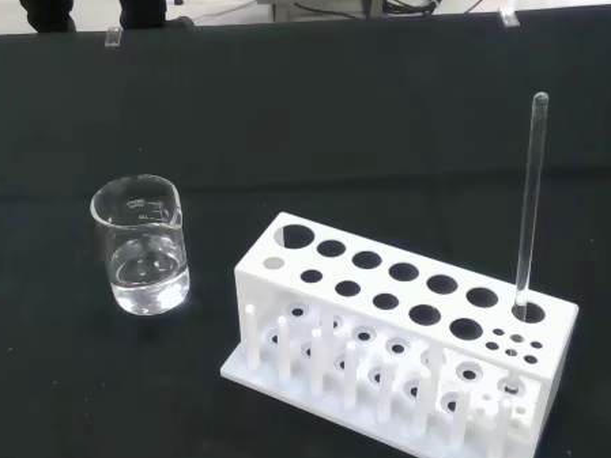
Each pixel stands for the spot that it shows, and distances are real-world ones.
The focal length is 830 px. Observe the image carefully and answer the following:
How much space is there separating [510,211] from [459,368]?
23.8 cm

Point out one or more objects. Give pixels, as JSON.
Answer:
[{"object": "white rack", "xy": [399, 345]}, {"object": "beaker", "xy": [140, 245]}]

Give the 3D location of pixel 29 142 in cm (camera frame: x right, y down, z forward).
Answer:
(-29.1, -9.2, 87.5)

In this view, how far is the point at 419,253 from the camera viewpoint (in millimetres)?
735

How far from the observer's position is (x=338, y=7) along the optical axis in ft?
8.81

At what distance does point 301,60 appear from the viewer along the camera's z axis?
99.5 centimetres

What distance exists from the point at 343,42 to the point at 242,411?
1.849 ft

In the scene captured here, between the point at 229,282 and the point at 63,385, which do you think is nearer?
the point at 63,385

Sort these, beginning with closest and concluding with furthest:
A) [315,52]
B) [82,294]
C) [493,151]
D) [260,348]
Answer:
[260,348]
[82,294]
[493,151]
[315,52]

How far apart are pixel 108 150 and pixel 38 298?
8.52 inches

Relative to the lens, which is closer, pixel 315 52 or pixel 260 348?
pixel 260 348

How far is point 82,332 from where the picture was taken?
2.195ft

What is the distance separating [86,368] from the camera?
2.103 feet

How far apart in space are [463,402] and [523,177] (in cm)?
31.4

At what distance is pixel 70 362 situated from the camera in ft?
2.12

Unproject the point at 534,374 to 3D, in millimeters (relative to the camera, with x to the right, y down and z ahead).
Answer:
(141, 90, 519)

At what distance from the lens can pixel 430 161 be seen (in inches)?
33.00

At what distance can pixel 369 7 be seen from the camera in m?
2.61
